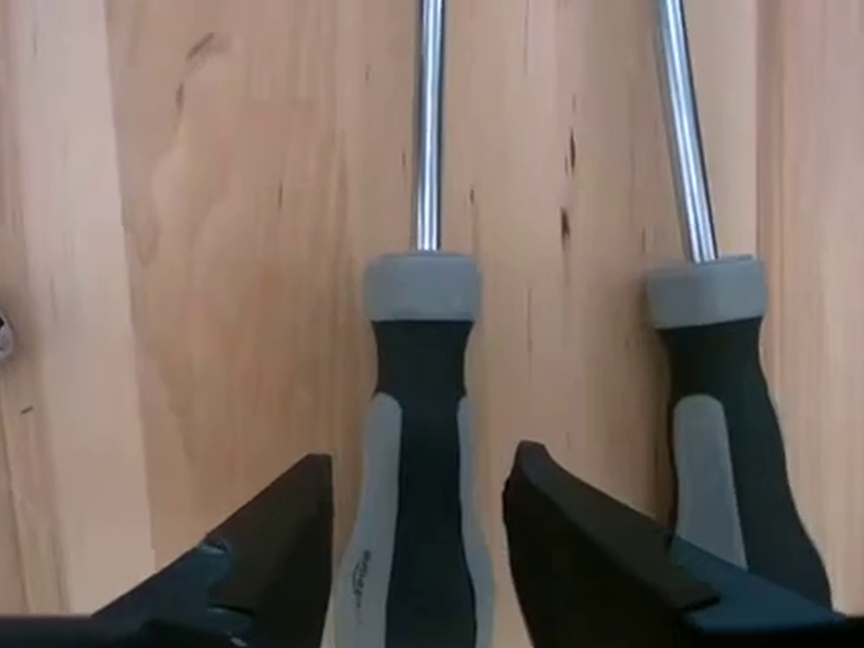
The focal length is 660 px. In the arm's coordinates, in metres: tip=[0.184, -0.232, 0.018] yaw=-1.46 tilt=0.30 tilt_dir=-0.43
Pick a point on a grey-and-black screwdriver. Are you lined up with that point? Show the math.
Grey-and-black screwdriver: pixel (414, 465)
Going straight down, the gripper lands at: (404, 473)
Gap right in the picture ≈ 0.002 m
Gap up in the picture ≈ 0.001 m
Picture right, in the arm's axes = (cos(yaw), sin(yaw)) = (cos(-1.46), sin(-1.46)) = (0.111, -0.994)
Picture up, in the arm's axes = (-sin(yaw), cos(yaw)) = (0.994, 0.111)
Move = gap right × picture right + gap up × picture up = 0.002 × (0.111, -0.994) + 0.001 × (0.994, 0.111) = (0.001, -0.002) m
New position = tip + move = (0.184, -0.232) + (0.001, -0.002) = (0.185, -0.234) m
Distance to move = √(0.001² + (-0.002)²) = 0.002 m
Lined up (within 0.02 m)? 0.002 < 0.02, so yes
